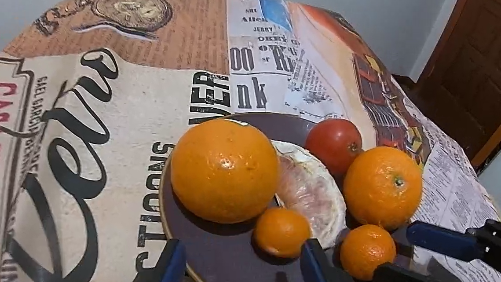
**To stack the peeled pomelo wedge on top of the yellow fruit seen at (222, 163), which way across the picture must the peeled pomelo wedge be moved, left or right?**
left

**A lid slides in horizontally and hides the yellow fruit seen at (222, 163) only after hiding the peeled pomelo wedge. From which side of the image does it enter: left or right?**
right

